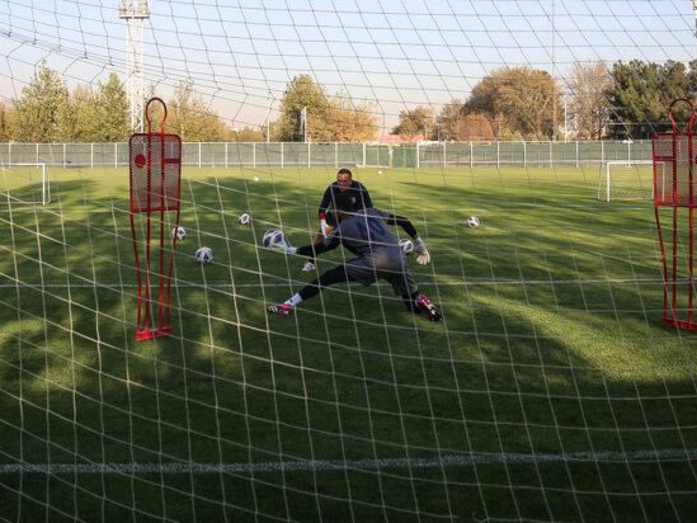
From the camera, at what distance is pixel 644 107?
6.99 metres

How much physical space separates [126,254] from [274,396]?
715 cm

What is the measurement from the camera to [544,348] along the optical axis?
21.9 feet

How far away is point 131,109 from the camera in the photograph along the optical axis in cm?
588

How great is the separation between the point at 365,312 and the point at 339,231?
1021 mm

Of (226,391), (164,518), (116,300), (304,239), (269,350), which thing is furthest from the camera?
(304,239)

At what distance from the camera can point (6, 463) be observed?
4.47 metres

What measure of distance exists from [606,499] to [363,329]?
369cm

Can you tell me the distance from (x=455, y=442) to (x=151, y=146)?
150 inches

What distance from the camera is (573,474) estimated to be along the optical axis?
14.2 ft

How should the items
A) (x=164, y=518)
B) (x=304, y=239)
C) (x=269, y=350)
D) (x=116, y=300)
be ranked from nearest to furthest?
1. (x=164, y=518)
2. (x=269, y=350)
3. (x=116, y=300)
4. (x=304, y=239)

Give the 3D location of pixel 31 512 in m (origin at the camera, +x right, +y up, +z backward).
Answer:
(-1.61, -1.27, -3.93)

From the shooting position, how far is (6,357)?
644cm

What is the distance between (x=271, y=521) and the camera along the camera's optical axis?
384 cm

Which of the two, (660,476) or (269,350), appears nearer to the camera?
(660,476)

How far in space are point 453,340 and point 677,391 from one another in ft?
6.53

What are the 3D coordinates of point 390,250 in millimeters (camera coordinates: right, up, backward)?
(414, 107, -7669)

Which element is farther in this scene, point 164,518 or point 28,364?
point 28,364

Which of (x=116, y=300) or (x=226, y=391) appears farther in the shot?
(x=116, y=300)

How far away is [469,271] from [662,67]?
4.52 meters

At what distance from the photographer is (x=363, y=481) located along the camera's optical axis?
4.26m

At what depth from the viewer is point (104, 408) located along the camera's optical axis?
5356mm

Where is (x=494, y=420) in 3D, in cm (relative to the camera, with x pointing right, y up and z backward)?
(96, -105, -511)
